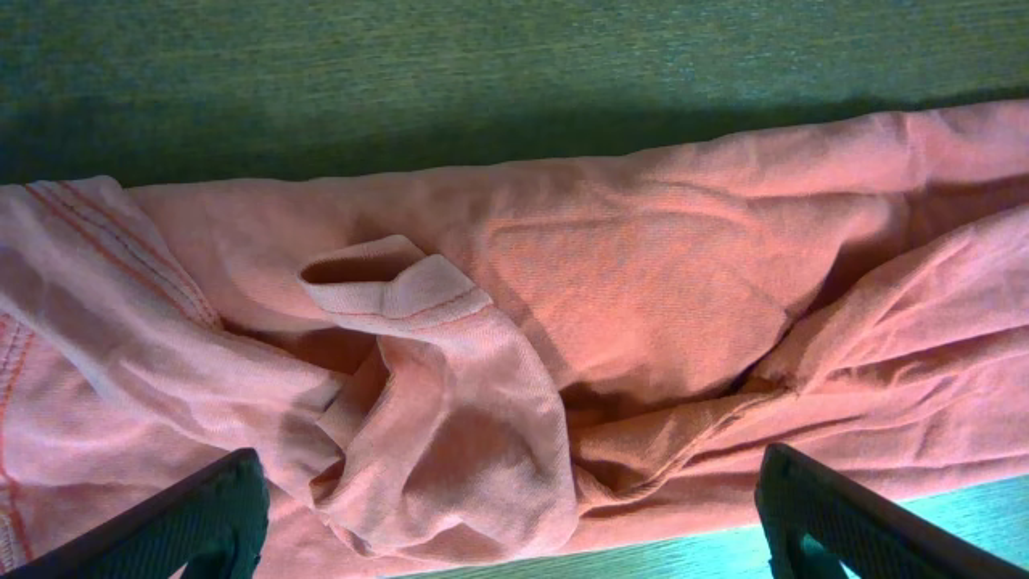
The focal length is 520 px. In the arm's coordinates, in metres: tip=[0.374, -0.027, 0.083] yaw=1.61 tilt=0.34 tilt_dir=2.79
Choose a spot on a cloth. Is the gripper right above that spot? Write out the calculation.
Cloth: at (508, 348)
Where the gripper would land: (486, 381)
Gap right in the image: about 0.005 m
Gap up in the image: about 0.011 m
Image right, in the arm's axes = (cos(yaw), sin(yaw)) = (cos(1.61), sin(1.61)) = (-0.039, 0.999)
Image up, in the arm's axes = (-sin(yaw), cos(yaw)) = (-0.999, -0.039)
Move = gap right * image right + gap up * image up = 0.005 * (-0.039, 0.999) + 0.011 * (-0.999, -0.039) = (-0.011, 0.005) m
Goal = tip + move = (0.374, -0.027) + (-0.011, 0.005) = (0.363, -0.022) m
Length of the move = sqrt((-0.011)^2 + 0.005^2) = 0.012 m
Lined up (within 0.02 m)? 0.012 < 0.02, so yes
